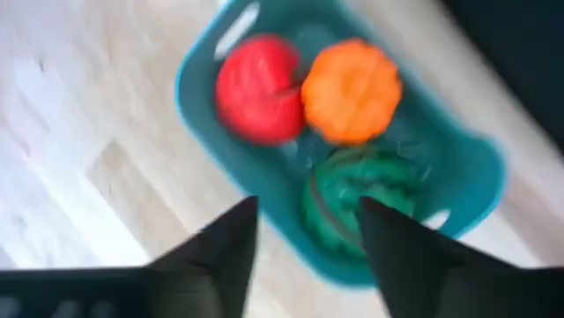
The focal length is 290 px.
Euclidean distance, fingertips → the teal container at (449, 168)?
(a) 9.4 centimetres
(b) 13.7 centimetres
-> (a)
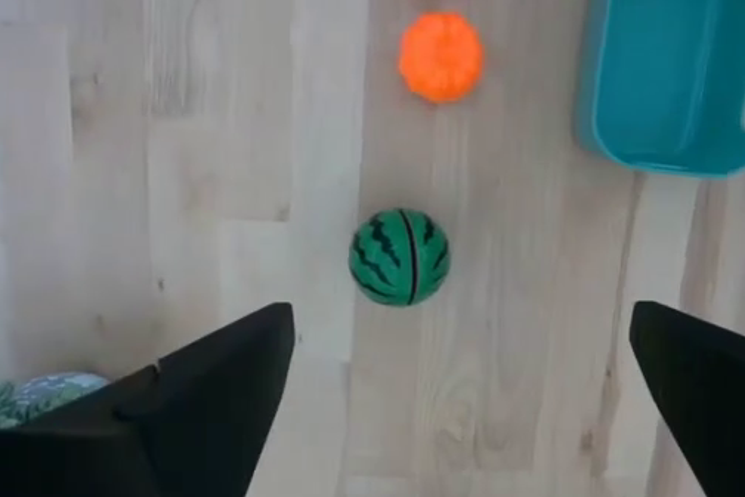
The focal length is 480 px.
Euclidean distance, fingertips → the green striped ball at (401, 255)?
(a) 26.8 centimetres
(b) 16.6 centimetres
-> (b)
